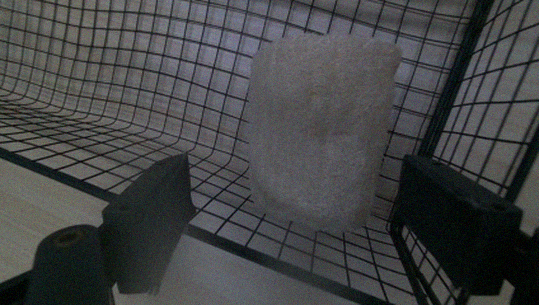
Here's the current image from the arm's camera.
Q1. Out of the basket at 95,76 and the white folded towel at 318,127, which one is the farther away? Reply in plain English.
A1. The basket sits farther back.

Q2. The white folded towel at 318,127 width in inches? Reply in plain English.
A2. It's about 2.4 inches across.

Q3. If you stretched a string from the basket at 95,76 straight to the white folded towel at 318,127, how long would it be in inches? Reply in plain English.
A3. Estimated: 7.3 inches.

